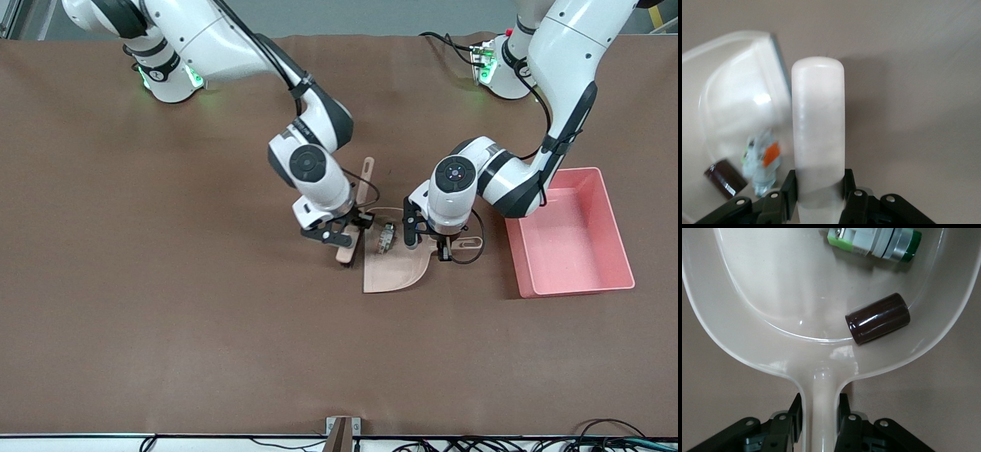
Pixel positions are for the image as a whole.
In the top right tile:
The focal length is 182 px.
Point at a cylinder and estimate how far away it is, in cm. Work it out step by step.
Location: (723, 177)
Opposite edges: (713, 164), (738, 192)
Size in pixels = √((738 - 713)² + (192 - 164)²) = 38 px
Physical size ≈ 5.3 cm
Depth = focal length · physical size / size in pixels = 182 · 5.3 / 38 = 25.4 cm
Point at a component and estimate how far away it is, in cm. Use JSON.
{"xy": [761, 161], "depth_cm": 22.1}
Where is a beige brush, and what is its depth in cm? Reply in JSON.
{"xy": [818, 122], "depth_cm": 13.1}
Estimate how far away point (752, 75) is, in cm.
22.5
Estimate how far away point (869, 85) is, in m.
0.20
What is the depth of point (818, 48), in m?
0.20
